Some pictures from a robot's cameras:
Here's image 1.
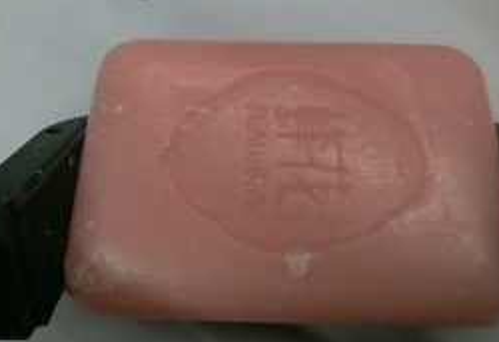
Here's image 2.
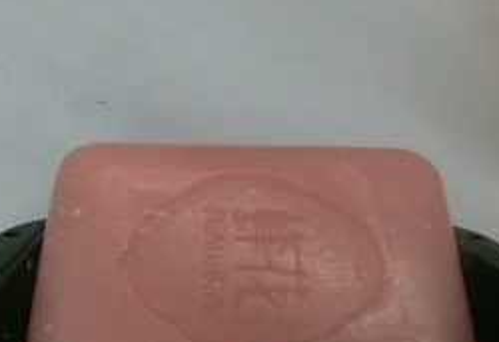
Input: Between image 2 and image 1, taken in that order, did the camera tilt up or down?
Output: down
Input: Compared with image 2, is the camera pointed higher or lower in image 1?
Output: lower
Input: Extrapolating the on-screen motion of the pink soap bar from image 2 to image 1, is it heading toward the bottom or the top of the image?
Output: the top
